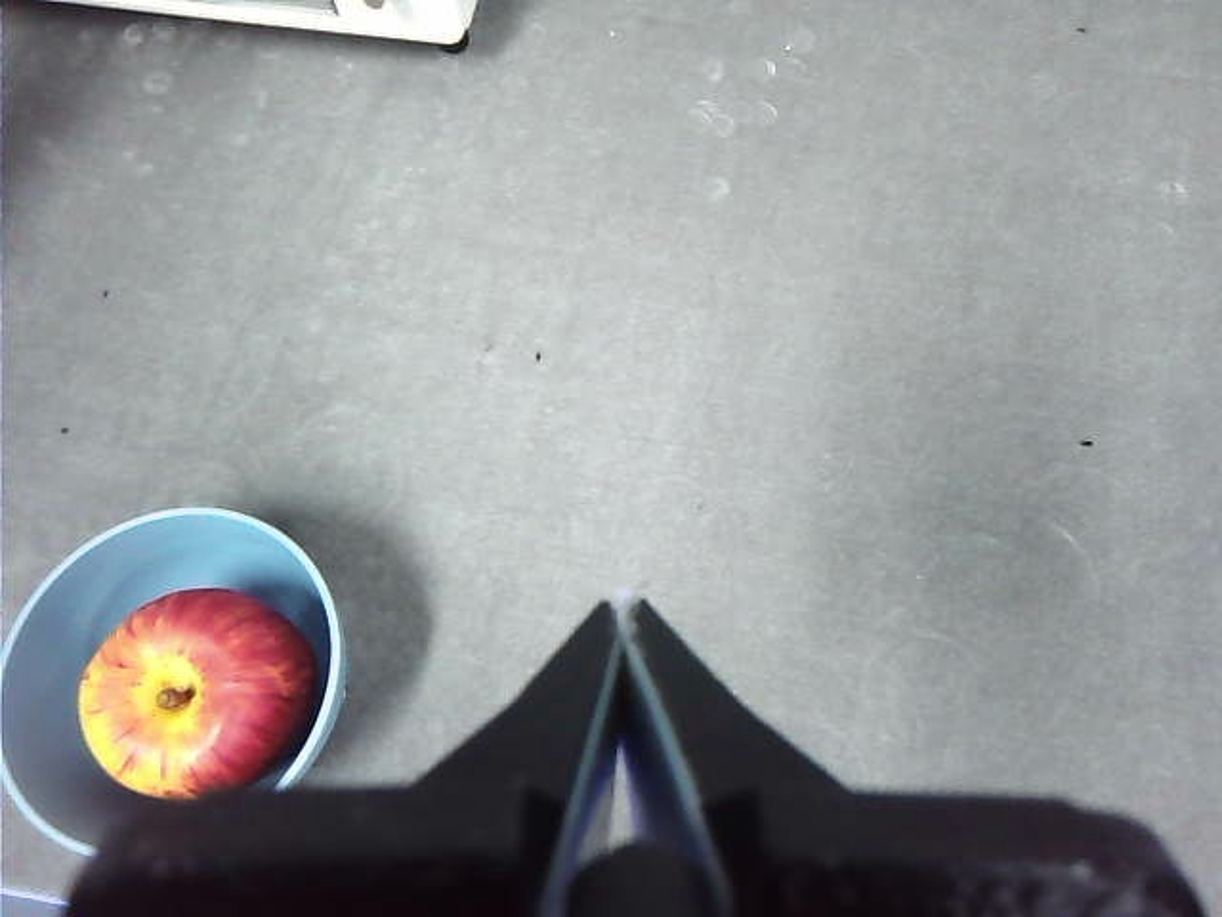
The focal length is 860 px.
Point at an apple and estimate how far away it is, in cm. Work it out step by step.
Position in the image: (197, 692)
Opposite edges: (121, 626), (270, 763)
Apparent size = √((270 - 121)² + (763 - 626)²) = 202 px
Real size ≈ 7.1 cm
Distance = focal length · real size / apparent size = 860 · 7.1 / 202 = 30.2 cm
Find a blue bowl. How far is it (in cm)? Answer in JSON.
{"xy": [155, 554], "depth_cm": 34.1}
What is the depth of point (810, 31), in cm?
47.2
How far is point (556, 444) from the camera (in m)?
0.39
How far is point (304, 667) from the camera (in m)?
0.31
